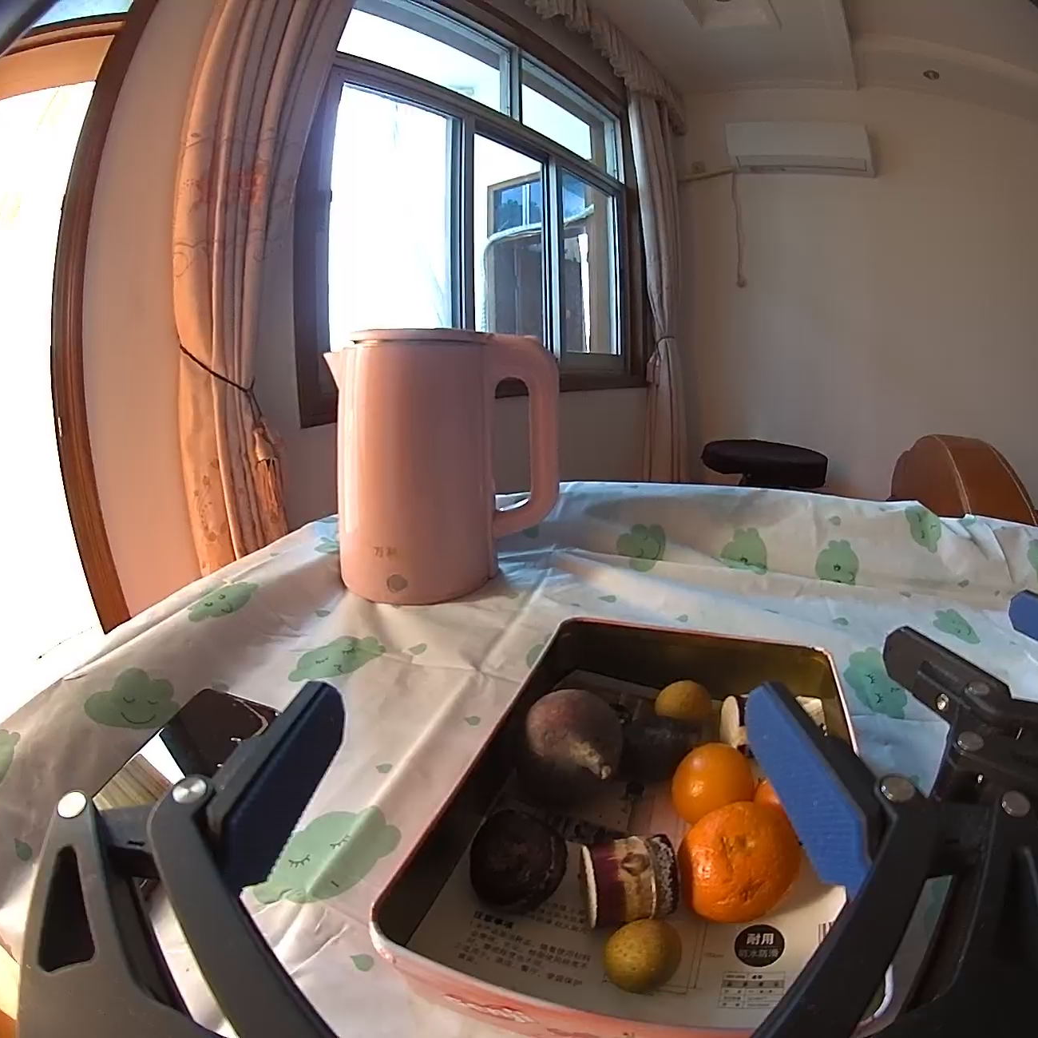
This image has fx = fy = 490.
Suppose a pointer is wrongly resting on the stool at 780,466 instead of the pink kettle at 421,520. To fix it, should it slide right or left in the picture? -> Left.
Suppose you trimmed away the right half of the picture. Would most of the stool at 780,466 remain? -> No.
